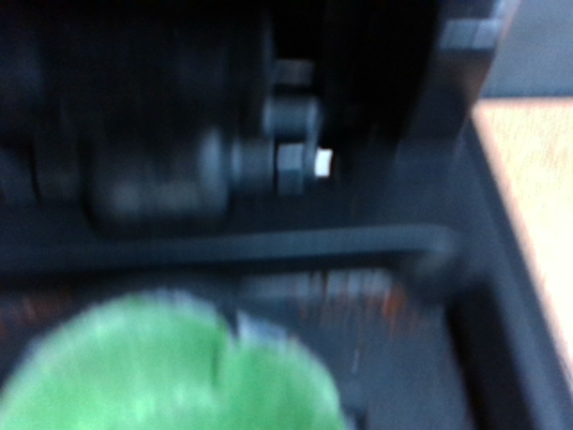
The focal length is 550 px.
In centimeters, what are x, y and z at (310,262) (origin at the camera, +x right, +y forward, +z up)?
(0.3, 9.1, -0.8)

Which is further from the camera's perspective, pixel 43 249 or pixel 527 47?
pixel 527 47

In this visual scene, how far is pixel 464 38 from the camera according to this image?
82 millimetres

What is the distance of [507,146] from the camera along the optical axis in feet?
1.595

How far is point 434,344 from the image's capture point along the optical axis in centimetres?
9.2

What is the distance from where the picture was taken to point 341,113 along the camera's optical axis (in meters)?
0.107

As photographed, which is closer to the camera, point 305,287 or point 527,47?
point 305,287

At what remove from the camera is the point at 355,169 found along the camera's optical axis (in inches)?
3.81

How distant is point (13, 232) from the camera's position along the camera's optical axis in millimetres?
84

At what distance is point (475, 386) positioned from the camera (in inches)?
3.45

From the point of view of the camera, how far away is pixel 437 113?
93mm

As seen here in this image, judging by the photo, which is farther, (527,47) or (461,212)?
(527,47)

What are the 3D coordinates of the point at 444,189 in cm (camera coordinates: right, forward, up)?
(2.6, 9.6, 0.4)

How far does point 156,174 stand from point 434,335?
53 mm

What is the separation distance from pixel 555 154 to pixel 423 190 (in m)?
0.445

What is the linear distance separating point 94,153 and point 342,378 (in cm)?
5.2

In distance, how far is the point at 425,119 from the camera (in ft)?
0.306

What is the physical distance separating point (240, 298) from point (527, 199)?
0.417m

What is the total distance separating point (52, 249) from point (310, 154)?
43 mm

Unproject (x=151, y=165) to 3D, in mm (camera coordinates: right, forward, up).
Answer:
(-22, 83, 7)
